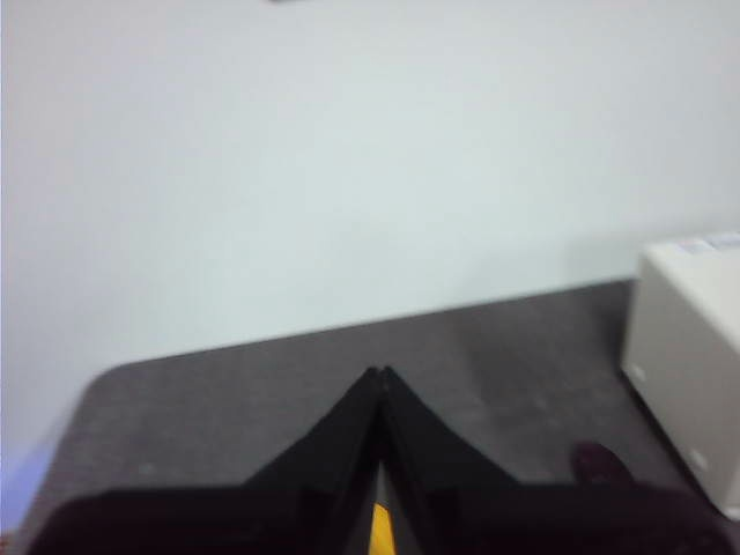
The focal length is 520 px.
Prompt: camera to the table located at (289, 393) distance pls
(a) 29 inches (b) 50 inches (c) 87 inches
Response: a

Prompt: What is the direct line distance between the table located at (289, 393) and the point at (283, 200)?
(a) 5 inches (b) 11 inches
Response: b

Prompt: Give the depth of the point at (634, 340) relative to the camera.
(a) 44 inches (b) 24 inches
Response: b

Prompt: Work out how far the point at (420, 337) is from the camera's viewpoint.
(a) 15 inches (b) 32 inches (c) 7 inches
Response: b

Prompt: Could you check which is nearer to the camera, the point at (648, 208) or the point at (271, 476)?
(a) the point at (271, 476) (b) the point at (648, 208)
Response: a

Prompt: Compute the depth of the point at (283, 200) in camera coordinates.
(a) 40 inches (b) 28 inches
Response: b

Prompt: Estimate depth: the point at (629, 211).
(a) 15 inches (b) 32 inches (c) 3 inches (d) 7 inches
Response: b

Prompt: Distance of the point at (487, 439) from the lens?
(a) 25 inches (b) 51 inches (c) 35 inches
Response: a

